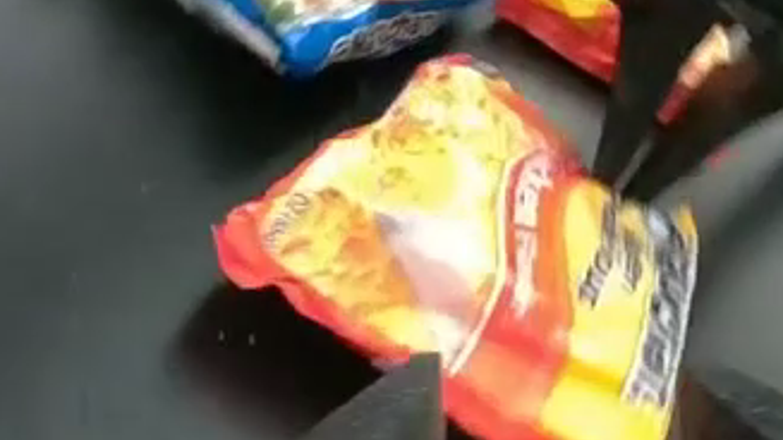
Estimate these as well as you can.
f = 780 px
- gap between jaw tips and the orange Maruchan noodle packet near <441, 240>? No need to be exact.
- About 3 in
